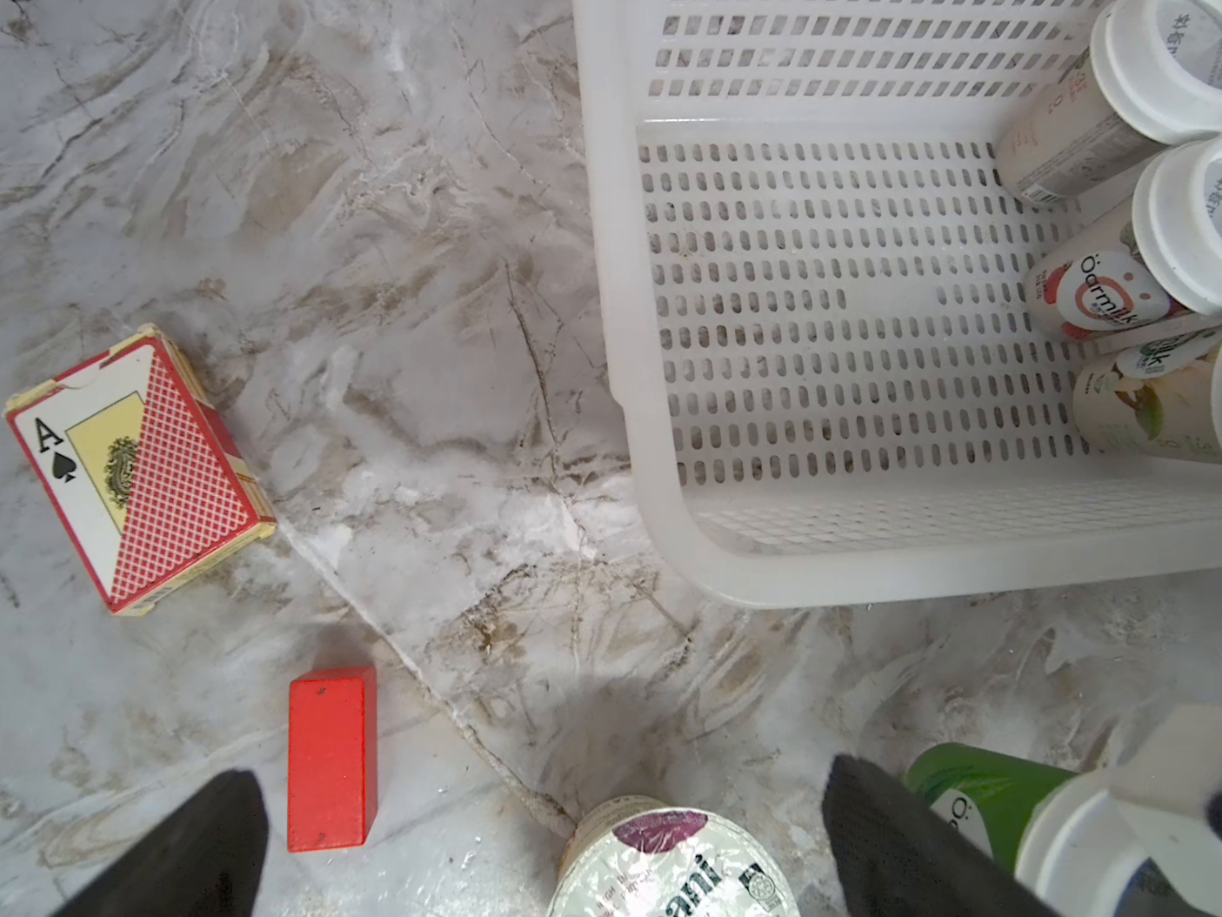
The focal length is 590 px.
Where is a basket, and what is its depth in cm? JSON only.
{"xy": [813, 66], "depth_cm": 28.4}
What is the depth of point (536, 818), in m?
0.248
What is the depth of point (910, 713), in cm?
27.4
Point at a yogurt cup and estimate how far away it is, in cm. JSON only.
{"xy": [669, 882], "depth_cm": 20.1}
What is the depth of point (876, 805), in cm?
8.0
